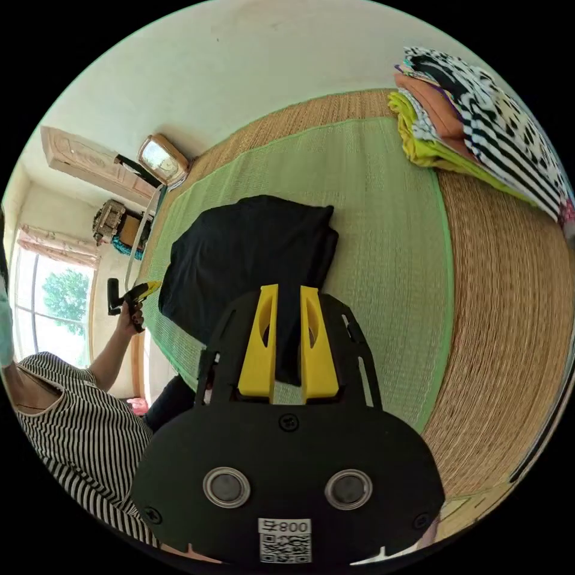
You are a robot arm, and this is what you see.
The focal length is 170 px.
Q: How far back from the lens is the spot at pixel (359,148)? I need it in m.
A: 0.247
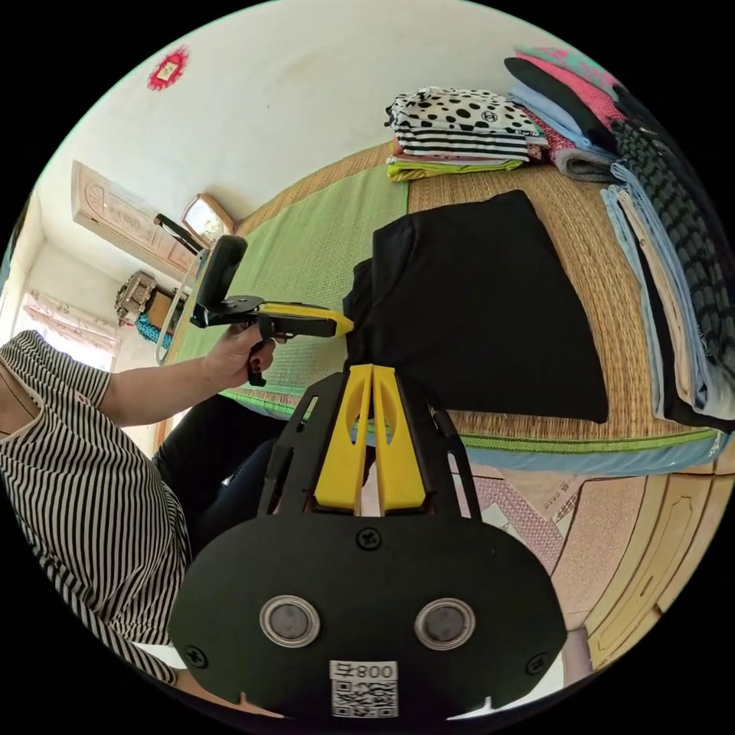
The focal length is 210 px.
Q: How far back from the lens is the spot at pixel (404,325)? I need it in m.
A: 0.258
